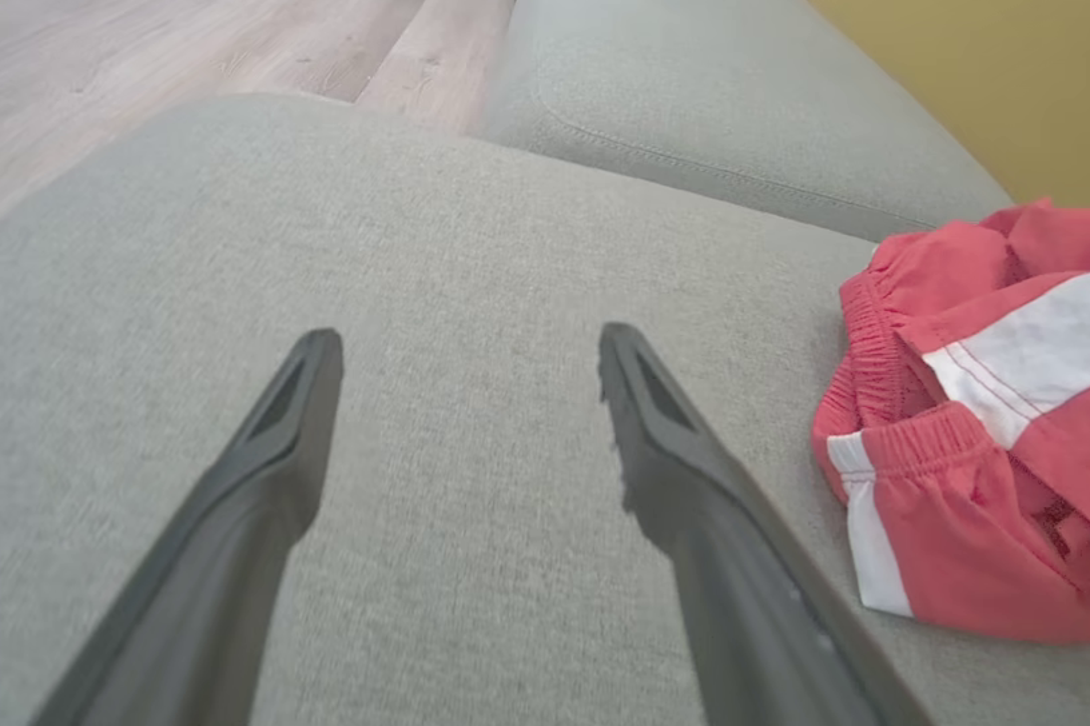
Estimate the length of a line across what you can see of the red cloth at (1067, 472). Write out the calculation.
Physical size ≈ 15.8 cm
Opposite edges: (1067, 210), (1067, 641)
Size in the image = 641 − 210 = 431 px
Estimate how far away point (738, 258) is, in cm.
37.9
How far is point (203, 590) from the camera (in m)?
0.063
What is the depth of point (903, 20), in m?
1.048
